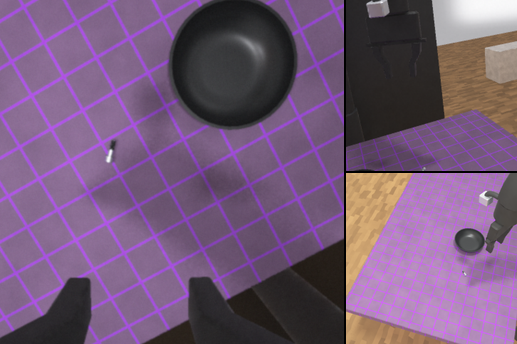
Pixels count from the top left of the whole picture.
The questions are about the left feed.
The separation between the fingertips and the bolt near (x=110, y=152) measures 20.2 centimetres.
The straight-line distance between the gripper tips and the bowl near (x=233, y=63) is 26.1 centimetres.
